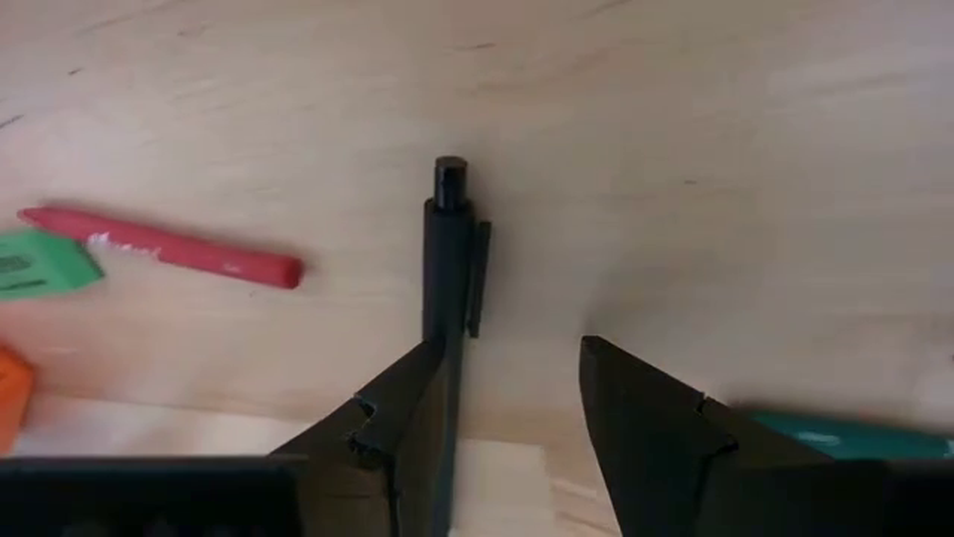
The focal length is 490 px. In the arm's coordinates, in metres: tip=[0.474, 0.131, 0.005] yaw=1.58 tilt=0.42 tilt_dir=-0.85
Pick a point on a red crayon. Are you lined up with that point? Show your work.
Red crayon: pixel (166, 248)
Spot straight below the gripper: (526, 335)
Error right in the image ≈ -0.096 m
Error up in the image ≈ 0.010 m
Image right, in the arm's axes = (cos(yaw), sin(yaw)) = (cos(1.58), sin(1.58)) = (-0.009, 1.000)
Image up, in the arm's axes = (-sin(yaw), cos(yaw)) = (-1.000, -0.009)
Move = error right × image right + error up × image up = -0.096 × (-0.009, 1.000) + 0.010 × (-1.000, -0.009) = (-0.009, -0.096) m
New position = tip + move = (0.474, 0.131) + (-0.009, -0.096) = (0.465, 0.035) m
Distance to move = √((-0.009)² + (-0.096)²) = 0.096 m
Lined up (within 0.02 m)? 0.096 ≥ 0.02, so no
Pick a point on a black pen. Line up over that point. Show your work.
Black pen: pixel (444, 284)
Spot straight below the gripper: (526, 335)
Error right in the image ≈ -0.017 m
Error up in the image ≈ 0.016 m
Image right, in the arm's axes = (cos(yaw), sin(yaw)) = (cos(1.58), sin(1.58)) = (-0.009, 1.000)
Image up, in the arm's axes = (-sin(yaw), cos(yaw)) = (-1.000, -0.009)
Move = error right × image right + error up × image up = -0.017 × (-0.009, 1.000) + 0.016 × (-1.000, -0.009) = (-0.016, -0.017) m
New position = tip + move = (0.474, 0.131) + (-0.016, -0.017) = (0.458, 0.114) m
Distance to move = √((-0.016)² + (-0.017)²) = 0.023 m
Lined up before moving (within 0.02 m)? 0.023 ≥ 0.02, so no
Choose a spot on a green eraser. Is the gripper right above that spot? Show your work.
Green eraser: pixel (38, 266)
Spot straight below the gripper: (526, 335)
Error right in the image ≈ -0.151 m
Error up in the image ≈ -0.007 m, ignoring height (the point only appears above the landing spot because of the viewpoint)
Image right, in the arm's axes = (cos(yaw), sin(yaw)) = (cos(1.58), sin(1.58)) = (-0.009, 1.000)
Image up, in the arm's axes = (-sin(yaw), cos(yaw)) = (-1.000, -0.009)
Move = error right × image right + error up × image up = -0.151 × (-0.009, 1.000) + (-0.007) × (-1.000, -0.009) = (0.008, -0.151) m
New position = tip + move = (0.474, 0.131) + (0.008, -0.151) = (0.482, -0.020) m
Distance to move = √(0.008² + (-0.151)²) = 0.151 m
Lined up (within 0.02 m)? 0.151 ≥ 0.02, so no
